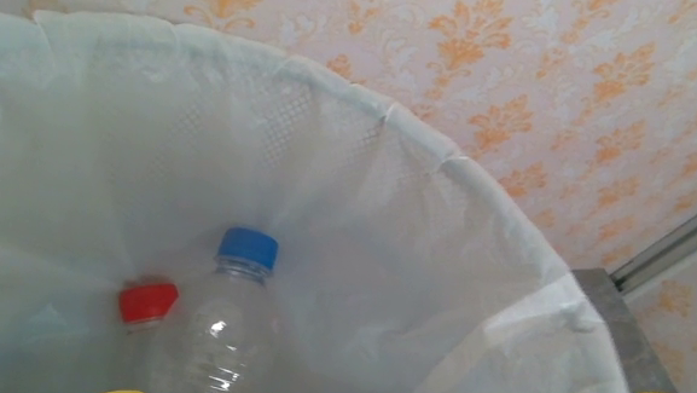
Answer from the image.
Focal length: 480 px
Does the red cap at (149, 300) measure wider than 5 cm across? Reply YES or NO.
NO
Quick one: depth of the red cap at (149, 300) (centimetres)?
26.5
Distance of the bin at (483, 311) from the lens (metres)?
0.201
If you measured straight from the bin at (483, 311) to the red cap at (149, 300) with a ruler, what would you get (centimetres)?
18.5
